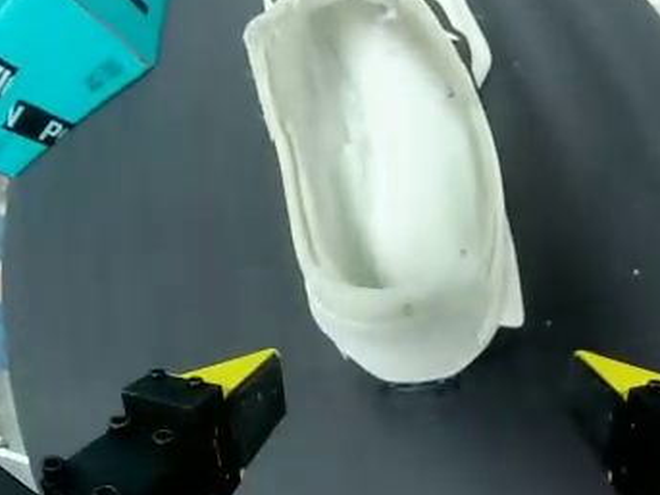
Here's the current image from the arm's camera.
* **Euclidean the surface at (143, 27)–the surface at (291, 0):** 10.9 inches
* **Euclidean the surface at (614, 74)–the surface at (304, 29):** 7.6 inches
* **Euclidean the surface at (135, 8)–the surface at (179, 349):** 11.6 inches
* **camera distance the surface at (195, 93) minus the surface at (614, 74):** 4.4 inches
